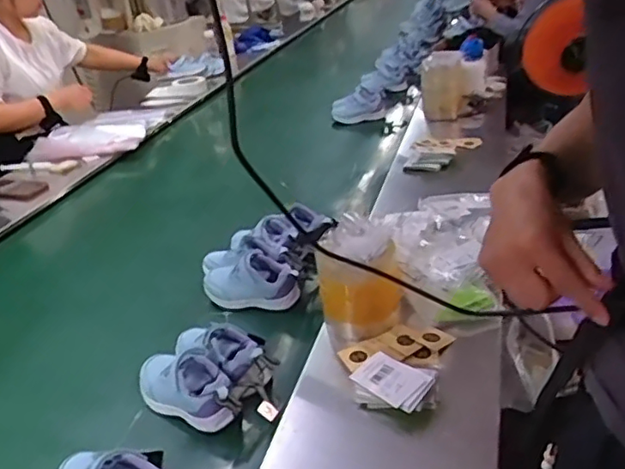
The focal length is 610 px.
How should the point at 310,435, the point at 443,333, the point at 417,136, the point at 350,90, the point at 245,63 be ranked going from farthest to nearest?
the point at 245,63 > the point at 350,90 > the point at 417,136 > the point at 443,333 > the point at 310,435

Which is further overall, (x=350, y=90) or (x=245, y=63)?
(x=245, y=63)

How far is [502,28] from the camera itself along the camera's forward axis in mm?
2195

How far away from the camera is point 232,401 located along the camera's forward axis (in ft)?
2.307

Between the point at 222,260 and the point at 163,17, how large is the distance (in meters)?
1.663

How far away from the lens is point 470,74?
1652 millimetres

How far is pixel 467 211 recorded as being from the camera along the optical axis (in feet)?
3.405

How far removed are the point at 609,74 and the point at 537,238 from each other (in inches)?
5.15

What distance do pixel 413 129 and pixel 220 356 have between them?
0.885 m

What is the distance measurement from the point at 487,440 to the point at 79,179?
124.5cm

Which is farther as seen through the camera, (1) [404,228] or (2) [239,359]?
(1) [404,228]

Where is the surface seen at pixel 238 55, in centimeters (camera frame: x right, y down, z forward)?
(-31.1, -75.0, 254.2)

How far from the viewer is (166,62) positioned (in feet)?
6.983

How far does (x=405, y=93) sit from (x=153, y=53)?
916 mm

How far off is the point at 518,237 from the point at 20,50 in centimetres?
166.8

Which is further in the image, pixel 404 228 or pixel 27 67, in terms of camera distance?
pixel 27 67

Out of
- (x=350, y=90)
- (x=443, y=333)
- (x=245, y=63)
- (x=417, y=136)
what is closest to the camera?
(x=443, y=333)

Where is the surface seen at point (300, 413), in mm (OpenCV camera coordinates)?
(-14, 207, 703)

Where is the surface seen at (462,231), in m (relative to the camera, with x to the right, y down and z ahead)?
(0.241, -0.005, 0.976)

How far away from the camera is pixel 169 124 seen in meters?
1.773

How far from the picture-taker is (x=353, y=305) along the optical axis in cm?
78.7

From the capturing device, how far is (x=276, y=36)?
2589 mm

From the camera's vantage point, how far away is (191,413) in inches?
28.26
